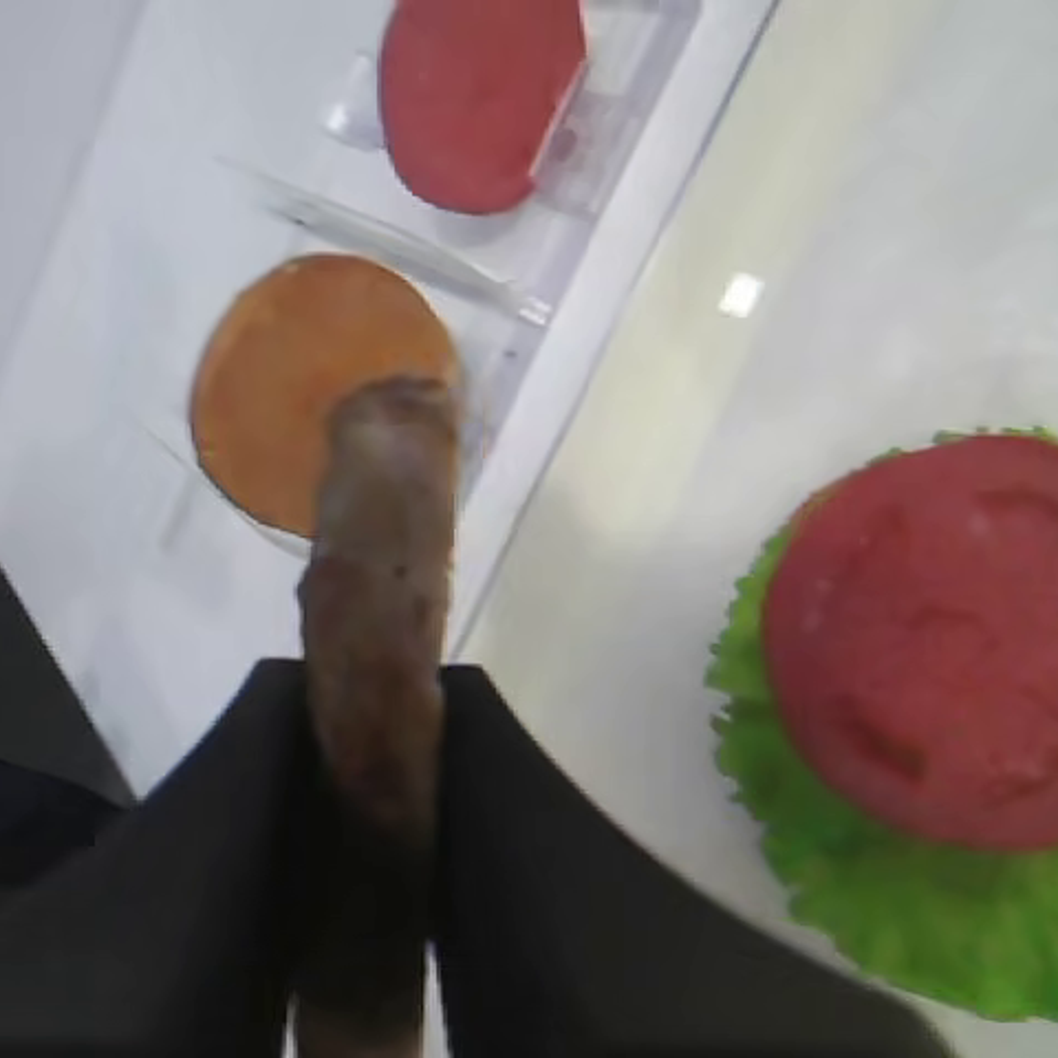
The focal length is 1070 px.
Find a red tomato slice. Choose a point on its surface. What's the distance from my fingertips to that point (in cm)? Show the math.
Where the fingertips would meet: pixel (378, 716), depth ≈ 12.2 cm
Red tomato slice: pixel (922, 607), depth ≈ 22.3 cm
Forward = object depth - fingertip depth = 22.3 - 12.2 = 10.1 cm
Right of the fingertips ≈ 11.2 cm
Down from the fingertips ≈ -0.2 cm
Total distance = √(forward² + right² + down²) = √(10.1² + 11.2² + (-0.2)²) = 15.1 cm
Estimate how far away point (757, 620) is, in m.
0.256
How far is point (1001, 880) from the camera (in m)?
0.209
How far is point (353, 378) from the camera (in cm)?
35.3
